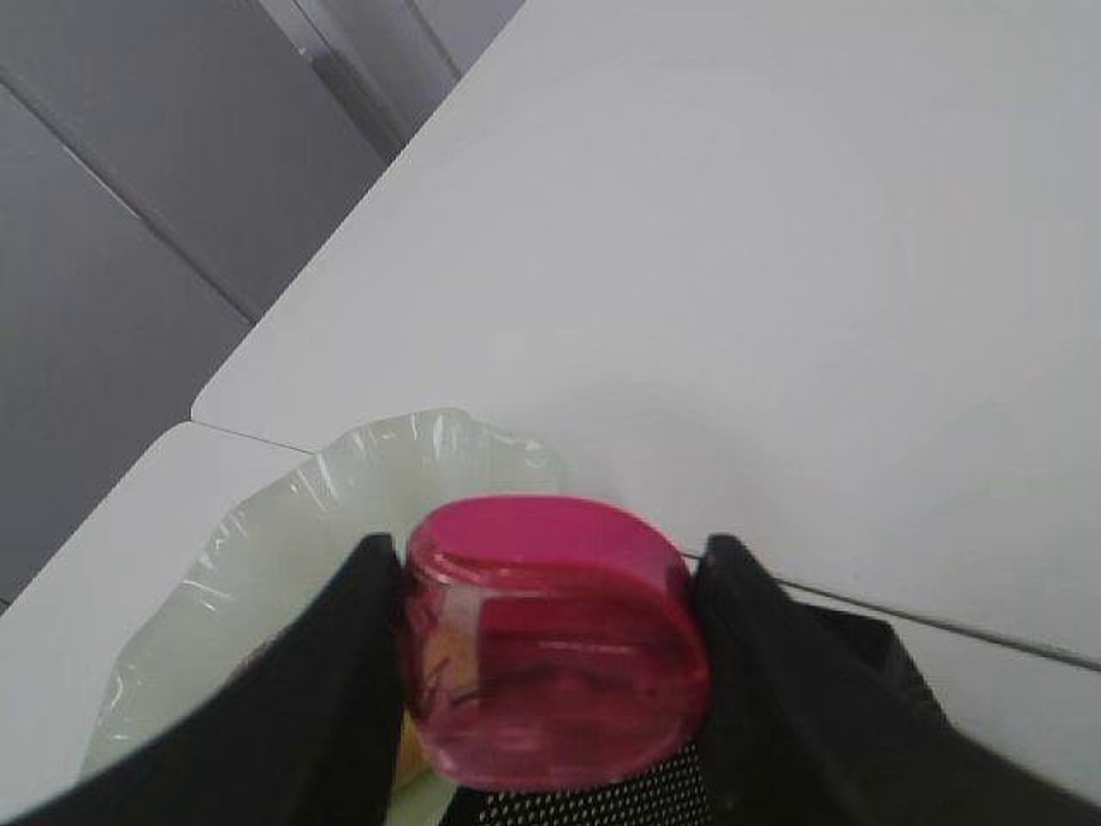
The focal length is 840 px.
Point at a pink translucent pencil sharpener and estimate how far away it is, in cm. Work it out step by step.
Pixel: (556, 658)
Endpoints: (556, 498), (556, 789)
Apparent size = 789 - 498 = 291 px
True size ≈ 3.8 cm
Depth = focal length × true size / apparent size = 840 × 3.8 / 291 = 11.0 cm
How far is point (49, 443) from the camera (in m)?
0.994
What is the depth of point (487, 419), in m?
0.437
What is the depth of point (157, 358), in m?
1.059
